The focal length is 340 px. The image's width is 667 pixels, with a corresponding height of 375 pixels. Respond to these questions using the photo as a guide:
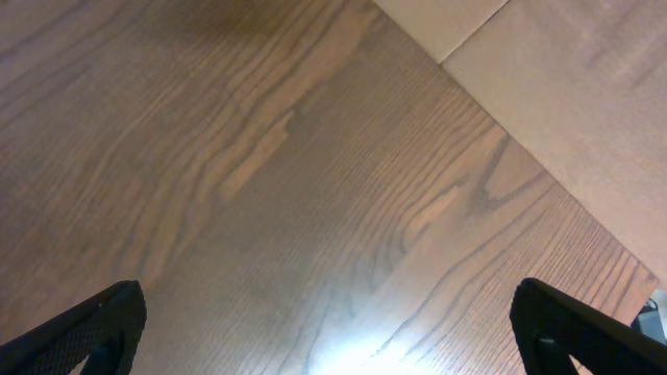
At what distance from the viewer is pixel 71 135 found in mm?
329

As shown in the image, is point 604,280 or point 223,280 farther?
point 604,280

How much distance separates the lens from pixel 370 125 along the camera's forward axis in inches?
14.67

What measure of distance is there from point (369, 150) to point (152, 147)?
0.735 feet

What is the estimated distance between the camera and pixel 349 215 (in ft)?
1.194

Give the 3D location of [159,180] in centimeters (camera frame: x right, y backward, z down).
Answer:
(-17.1, -33.9, -0.5)

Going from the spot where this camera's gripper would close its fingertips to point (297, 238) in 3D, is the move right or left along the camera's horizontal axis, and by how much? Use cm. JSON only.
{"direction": "left", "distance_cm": 3.4}

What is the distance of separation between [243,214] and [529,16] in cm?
30.7

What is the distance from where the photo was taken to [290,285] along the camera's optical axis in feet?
1.153

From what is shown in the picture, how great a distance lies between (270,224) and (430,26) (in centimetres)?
26.6

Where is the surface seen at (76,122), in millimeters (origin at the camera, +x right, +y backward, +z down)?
(-251, -330, -63)

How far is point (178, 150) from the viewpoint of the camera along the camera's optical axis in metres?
0.343

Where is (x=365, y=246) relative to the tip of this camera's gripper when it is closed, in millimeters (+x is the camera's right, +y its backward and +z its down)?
(38, -270, 30)

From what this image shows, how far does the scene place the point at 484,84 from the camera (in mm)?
362

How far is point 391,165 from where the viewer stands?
0.374 meters

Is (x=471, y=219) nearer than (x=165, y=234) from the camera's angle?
No

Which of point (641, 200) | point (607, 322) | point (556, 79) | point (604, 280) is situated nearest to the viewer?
point (607, 322)

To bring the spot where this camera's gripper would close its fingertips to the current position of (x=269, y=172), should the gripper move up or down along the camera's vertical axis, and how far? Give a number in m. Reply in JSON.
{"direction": "up", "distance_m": 0.049}

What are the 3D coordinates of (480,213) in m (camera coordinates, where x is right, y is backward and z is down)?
(0.172, -0.385, 0.031)

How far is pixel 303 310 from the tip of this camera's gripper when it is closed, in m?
0.276

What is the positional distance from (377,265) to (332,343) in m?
0.094

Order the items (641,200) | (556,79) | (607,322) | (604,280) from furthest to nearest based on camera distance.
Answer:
1. (604,280)
2. (641,200)
3. (556,79)
4. (607,322)

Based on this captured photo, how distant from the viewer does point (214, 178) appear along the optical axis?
1.135ft

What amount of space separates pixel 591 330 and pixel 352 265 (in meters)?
0.300

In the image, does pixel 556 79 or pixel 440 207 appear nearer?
pixel 556 79

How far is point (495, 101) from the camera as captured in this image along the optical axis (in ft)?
1.211

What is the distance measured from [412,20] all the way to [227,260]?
1.056 ft
